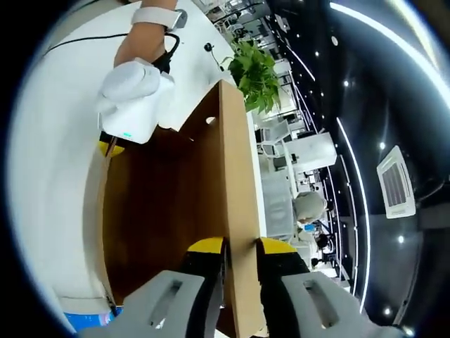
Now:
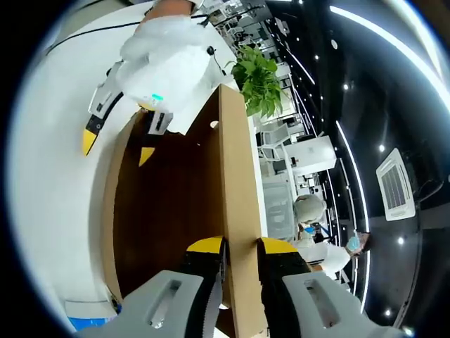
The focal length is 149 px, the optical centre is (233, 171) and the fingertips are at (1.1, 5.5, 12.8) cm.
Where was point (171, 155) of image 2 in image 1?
[164, 152]
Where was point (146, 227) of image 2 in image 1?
[140, 223]
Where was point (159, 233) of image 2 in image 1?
[153, 230]
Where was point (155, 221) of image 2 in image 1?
[149, 218]
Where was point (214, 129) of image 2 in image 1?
[209, 125]
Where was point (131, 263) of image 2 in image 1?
[126, 259]
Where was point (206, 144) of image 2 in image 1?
[202, 141]
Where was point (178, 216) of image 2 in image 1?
[172, 213]
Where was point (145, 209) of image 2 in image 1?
[138, 206]
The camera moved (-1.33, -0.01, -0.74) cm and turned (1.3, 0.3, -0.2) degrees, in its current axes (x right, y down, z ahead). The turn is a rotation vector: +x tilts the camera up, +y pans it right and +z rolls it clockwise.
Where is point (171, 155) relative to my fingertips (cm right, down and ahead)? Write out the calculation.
Same point in image 1: (164, 152)
Lens distortion: small
With the camera's turn undone = (164, 152) rotated by (-1.3, -0.3, 0.2) degrees = (163, 155)
Shift in x = 163 - 171 = -8 px, too small to triangulate
Depth ~ 31.1 cm
Right of the camera ~ -14.0 cm
Down from the camera ~ -3.5 cm
From the fingertips = (right, down, depth) - fingertips = (-14.0, -3.5, 31.1) - (1.1, 5.5, 12.8) = (-15.1, -9.0, 18.3) cm
Between the fingers? no
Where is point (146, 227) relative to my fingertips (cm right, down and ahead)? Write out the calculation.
Same point in image 1: (140, 223)
Lens distortion: too large to triangulate
Depth ~ 24.2 cm
Right of the camera ~ -17.2 cm
Down from the camera ~ 10.9 cm
From the fingertips = (right, down, depth) - fingertips = (-17.2, 10.9, 24.2) - (1.1, 5.5, 12.8) = (-18.3, 5.4, 11.4) cm
Between the fingers? no
